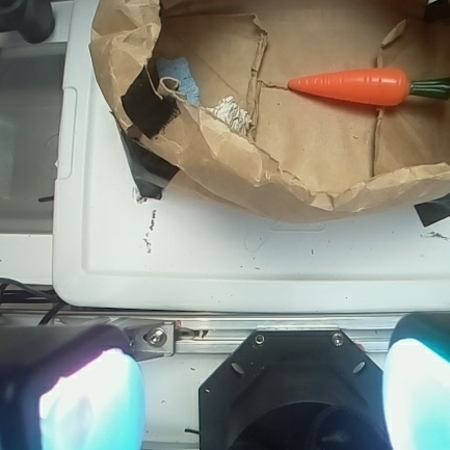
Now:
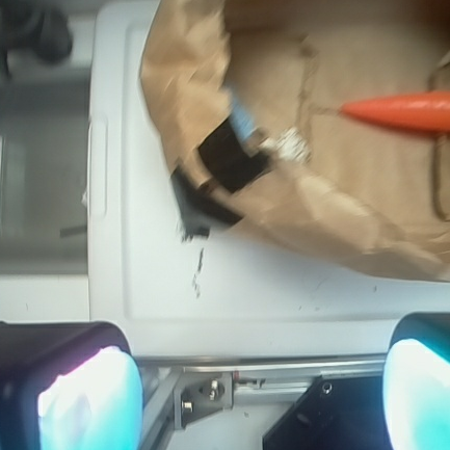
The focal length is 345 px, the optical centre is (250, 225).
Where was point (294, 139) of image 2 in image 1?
[230, 105]
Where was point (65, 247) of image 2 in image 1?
[41, 211]
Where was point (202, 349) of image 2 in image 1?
[149, 300]
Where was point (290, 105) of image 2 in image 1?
[241, 80]
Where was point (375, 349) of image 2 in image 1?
[308, 308]
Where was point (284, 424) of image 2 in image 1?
[218, 371]
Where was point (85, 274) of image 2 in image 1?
[51, 231]
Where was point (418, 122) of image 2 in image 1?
[357, 96]
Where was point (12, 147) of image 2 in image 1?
[1, 118]
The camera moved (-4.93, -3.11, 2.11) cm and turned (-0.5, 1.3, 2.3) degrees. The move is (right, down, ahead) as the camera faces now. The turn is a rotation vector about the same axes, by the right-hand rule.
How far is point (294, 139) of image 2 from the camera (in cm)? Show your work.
Match in image 1: (230, 105)
Lens distortion: small
With the camera's turn undone = (230, 105) rotated by (0.5, -1.3, -2.3) degrees = (217, 102)
Shift in x = 217 - 294 = -77 px
Pixels from centre = 217 - 250 = -33 px
Depth = (focal length · move right - pixels from centre · move ahead) / shift = (345 · (-4.93) - (-33) · 2.11) / (-77) = (-1700.85 - (-69.63)) / (-77) = -1631.22 / (-77) = 21.2 cm
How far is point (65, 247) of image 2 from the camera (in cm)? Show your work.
Match in image 1: (41, 211)
Lens distortion: too large to triangulate
Depth ≈ 32.8 cm
